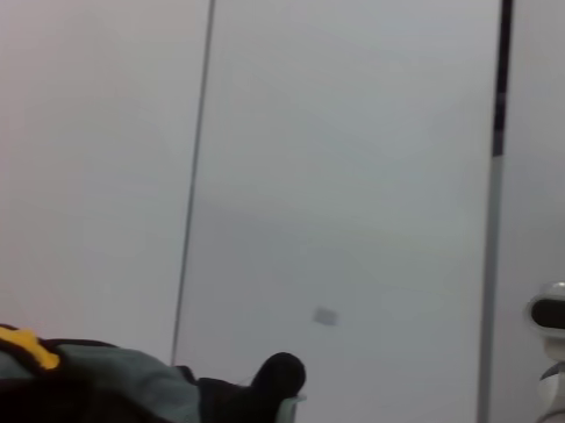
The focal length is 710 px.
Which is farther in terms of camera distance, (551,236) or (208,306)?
(551,236)

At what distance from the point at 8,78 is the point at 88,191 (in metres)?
0.16

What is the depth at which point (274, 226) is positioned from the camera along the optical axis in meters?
0.98

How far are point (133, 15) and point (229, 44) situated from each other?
220 millimetres

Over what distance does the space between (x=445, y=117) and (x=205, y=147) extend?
0.34 metres

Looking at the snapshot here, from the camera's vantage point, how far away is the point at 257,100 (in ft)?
3.37

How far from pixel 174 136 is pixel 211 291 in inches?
8.49

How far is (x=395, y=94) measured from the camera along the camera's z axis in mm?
1000

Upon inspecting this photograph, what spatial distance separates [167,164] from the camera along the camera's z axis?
0.95 m

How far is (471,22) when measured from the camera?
3.293 ft

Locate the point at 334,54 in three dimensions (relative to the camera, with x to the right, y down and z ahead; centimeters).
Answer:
(7.5, -22.7, 102.8)

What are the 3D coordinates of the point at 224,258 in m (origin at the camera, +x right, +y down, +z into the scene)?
(-0.080, 0.065, 0.978)

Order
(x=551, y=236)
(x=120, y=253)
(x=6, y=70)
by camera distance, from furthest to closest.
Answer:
(x=551, y=236) → (x=120, y=253) → (x=6, y=70)

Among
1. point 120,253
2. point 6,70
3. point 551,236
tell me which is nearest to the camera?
point 6,70

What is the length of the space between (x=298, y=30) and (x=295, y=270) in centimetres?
35.3

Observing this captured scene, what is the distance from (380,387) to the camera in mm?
908

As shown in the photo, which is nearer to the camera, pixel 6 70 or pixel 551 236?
pixel 6 70

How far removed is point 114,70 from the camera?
81.6 centimetres

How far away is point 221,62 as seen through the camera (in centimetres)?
104.7

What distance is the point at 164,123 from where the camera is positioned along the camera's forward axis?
3.075ft

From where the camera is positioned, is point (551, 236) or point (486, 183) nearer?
point (486, 183)

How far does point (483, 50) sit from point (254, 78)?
0.33 m

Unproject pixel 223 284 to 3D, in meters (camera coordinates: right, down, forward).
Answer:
(-0.080, 0.100, 0.969)
